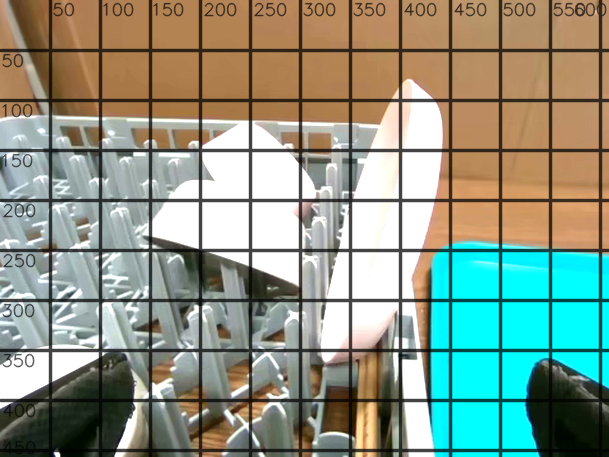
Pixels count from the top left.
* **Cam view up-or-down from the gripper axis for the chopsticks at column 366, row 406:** down
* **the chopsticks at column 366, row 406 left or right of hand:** right
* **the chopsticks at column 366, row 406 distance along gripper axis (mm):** 97
